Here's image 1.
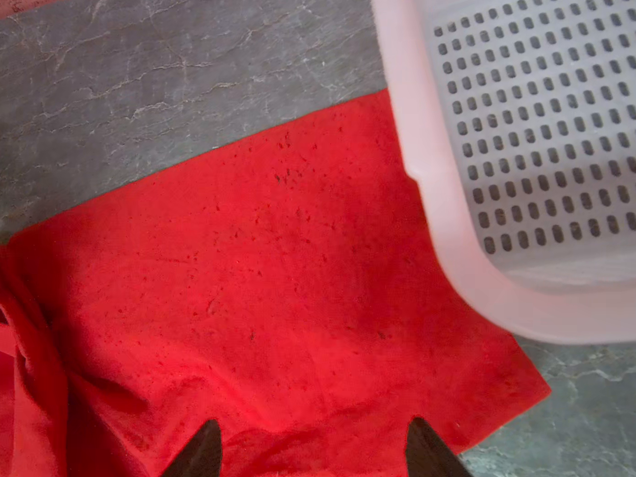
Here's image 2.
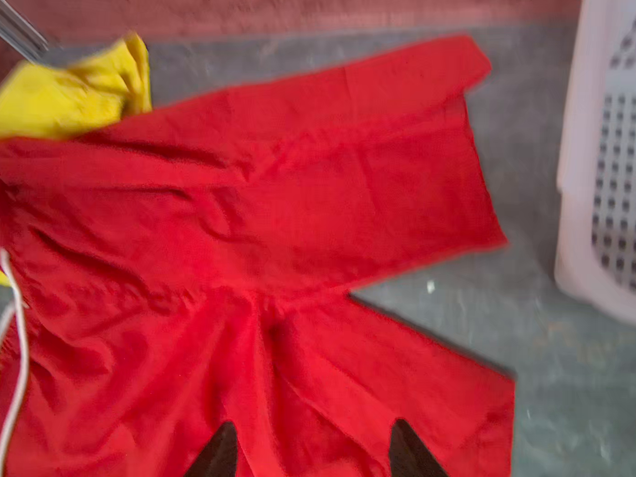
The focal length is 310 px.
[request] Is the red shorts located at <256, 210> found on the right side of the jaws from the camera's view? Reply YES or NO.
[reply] NO.
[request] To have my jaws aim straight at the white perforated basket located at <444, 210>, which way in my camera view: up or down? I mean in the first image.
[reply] Shift up, then it points at the white perforated basket located at <444, 210>.
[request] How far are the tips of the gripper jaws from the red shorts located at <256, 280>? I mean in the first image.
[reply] 0.138 m away.
